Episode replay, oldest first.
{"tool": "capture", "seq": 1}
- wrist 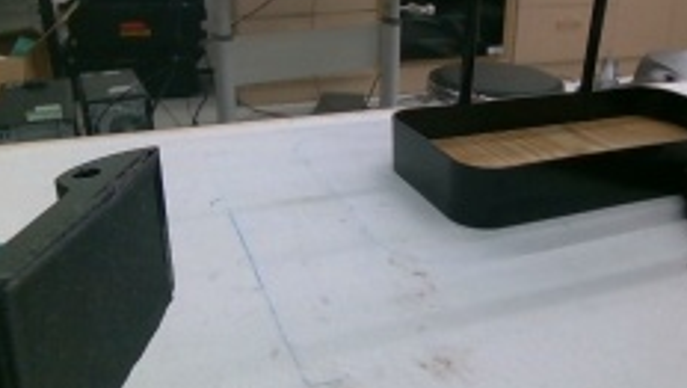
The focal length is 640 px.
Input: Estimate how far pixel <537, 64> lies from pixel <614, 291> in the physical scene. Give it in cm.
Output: Approximately 282.5 centimeters
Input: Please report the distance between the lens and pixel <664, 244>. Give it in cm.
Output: Approximately 27.8 centimeters
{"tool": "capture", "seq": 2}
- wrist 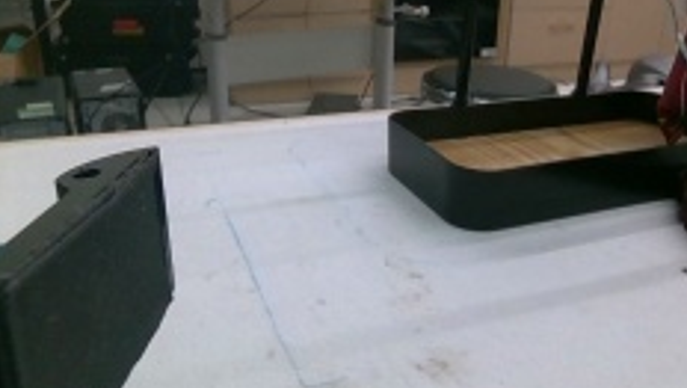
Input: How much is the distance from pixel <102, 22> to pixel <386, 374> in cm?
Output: Approximately 263.6 centimeters
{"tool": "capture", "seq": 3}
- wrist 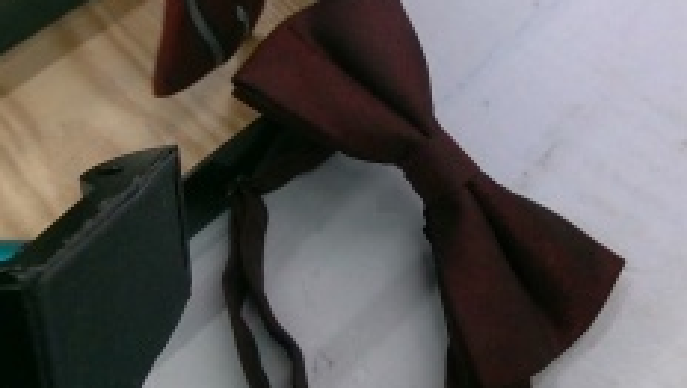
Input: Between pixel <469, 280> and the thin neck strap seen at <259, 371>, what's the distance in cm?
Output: Approximately 6.2 centimeters
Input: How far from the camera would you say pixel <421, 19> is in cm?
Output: Approximately 23.2 centimeters
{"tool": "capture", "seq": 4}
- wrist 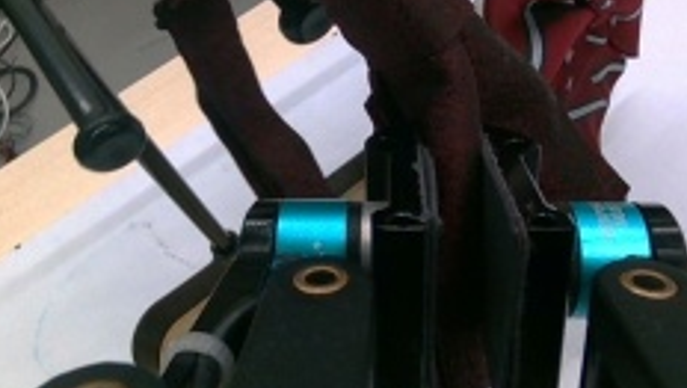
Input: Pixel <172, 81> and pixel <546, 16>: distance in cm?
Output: Approximately 25.0 centimeters
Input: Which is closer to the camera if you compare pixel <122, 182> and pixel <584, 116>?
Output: Pixel <584, 116>
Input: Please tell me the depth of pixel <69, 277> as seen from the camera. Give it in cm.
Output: Approximately 32.0 centimeters
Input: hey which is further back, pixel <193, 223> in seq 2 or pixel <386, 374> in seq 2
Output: Pixel <193, 223> in seq 2
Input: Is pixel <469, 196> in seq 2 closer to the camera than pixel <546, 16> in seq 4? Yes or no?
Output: No
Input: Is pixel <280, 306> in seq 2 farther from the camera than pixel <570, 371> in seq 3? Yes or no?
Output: Yes
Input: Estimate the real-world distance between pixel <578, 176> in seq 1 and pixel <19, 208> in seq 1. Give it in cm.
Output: Approximately 26.4 centimeters
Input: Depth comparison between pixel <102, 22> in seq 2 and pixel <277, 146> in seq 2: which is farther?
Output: Pixel <102, 22> in seq 2
